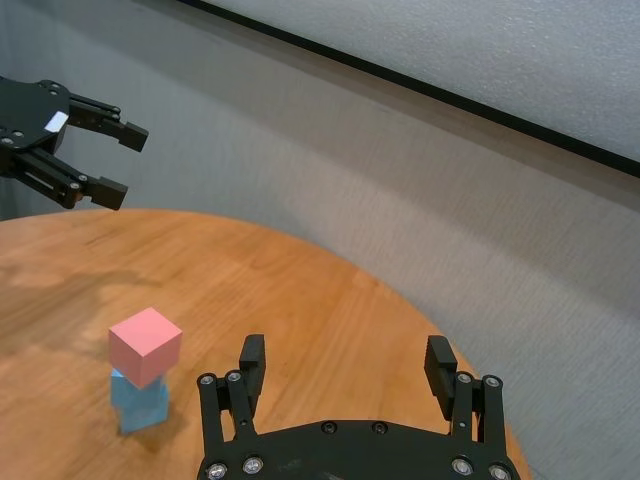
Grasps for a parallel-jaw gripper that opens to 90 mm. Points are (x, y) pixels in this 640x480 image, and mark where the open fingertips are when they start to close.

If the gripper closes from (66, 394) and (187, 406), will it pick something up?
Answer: No

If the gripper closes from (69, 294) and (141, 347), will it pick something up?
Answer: No

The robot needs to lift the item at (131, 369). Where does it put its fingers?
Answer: [[91, 403], [185, 333]]

